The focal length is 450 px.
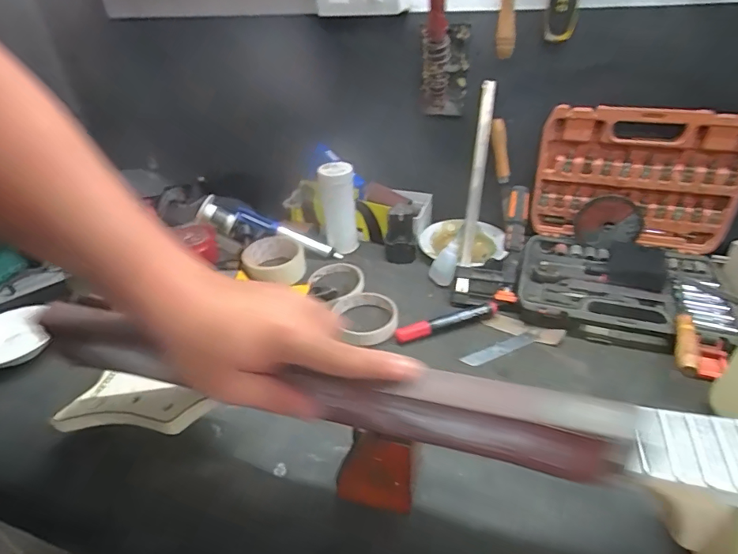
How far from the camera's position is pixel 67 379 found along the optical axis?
1.652ft

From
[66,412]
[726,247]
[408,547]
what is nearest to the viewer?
[408,547]

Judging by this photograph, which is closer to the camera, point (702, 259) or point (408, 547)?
point (408, 547)

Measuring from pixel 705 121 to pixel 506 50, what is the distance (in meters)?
0.260

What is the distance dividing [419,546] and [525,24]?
0.624 m

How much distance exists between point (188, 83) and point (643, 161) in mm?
778

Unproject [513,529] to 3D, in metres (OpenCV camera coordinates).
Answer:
(0.119, 0.207, 0.373)

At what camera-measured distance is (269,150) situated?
880 mm

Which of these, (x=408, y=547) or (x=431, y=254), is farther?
(x=431, y=254)

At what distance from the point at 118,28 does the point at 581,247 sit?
2.836 ft

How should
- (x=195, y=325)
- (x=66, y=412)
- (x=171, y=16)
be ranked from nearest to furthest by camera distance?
(x=195, y=325), (x=66, y=412), (x=171, y=16)

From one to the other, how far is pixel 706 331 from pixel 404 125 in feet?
1.682

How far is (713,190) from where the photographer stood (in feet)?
1.928

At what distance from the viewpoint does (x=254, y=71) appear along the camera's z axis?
0.800 m

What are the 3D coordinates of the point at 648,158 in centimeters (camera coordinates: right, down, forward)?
(38.1, -16.2, 60.7)

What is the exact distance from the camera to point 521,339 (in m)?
0.555

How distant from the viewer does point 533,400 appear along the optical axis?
27.8 centimetres

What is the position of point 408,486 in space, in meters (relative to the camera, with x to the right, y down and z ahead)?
(0.031, 0.166, 0.362)

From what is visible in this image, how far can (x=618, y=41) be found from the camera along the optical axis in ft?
1.794

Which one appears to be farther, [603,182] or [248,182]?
[248,182]

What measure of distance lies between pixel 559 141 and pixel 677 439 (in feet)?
1.482

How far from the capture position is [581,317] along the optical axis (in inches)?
21.31

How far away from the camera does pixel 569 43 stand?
1.928 feet
